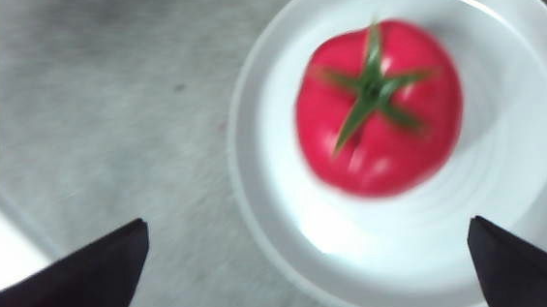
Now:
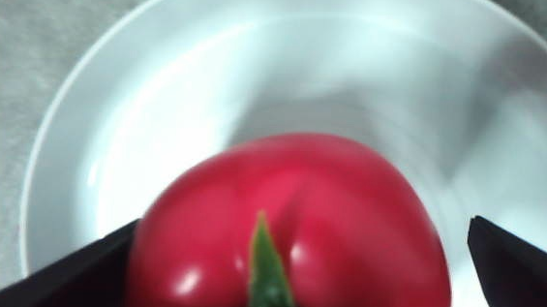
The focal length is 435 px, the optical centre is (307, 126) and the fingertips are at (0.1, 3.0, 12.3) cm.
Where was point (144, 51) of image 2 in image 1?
[307, 15]
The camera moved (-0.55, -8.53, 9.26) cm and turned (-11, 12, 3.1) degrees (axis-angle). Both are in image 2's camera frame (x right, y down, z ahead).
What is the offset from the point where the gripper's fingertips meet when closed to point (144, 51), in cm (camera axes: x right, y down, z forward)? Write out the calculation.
Same point in image 1: (307, 15)
Lens distortion: small
Corrected for the turn = (307, 15) rotated by (11, -12, -3.1) degrees = (202, -81)
Disparity in y = -81 - 51 = -132 px
Pixels from centre = -81 - 126 = -207 px
Depth = (focal length * move down - pixels from centre * move ahead) / disparity = (435 * (-8.53) - (-207) * 9.26) / (-132) = (-3710.55 - (-1916.82)) / (-132) = -1793.73 / (-132) = 13.6 cm
Right of the camera = (x - centre x) * depth / focal length = (144 - 307) * 13.6 / 435 = -5.1 cm
Down from the camera = (y - centre y) * depth / focal length = (51 - 126) * 13.6 / 435 = -2.3 cm
Offset = (right, down, depth) - fingertips = (-5.1, -2.3, 13.6) - (0.1, 3.0, 12.3) = (-5.2, -5.3, 1.3) cm
Would closing now pinch that exact spot? no
